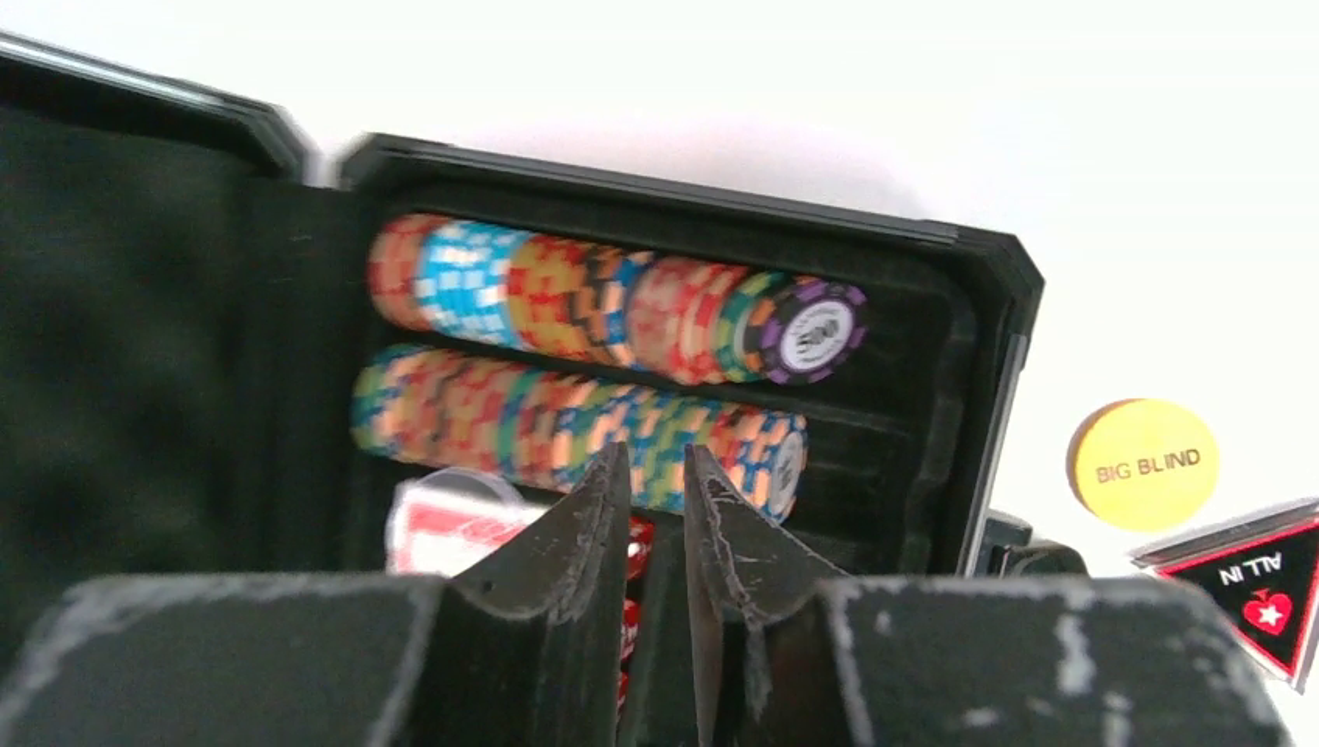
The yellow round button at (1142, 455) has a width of 5 cm.
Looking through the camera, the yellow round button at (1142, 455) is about 23 cm away.
